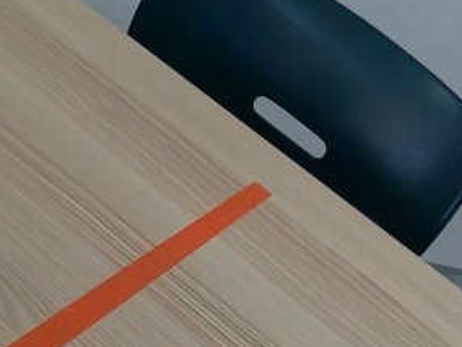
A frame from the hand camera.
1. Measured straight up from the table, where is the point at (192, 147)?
0.0 cm
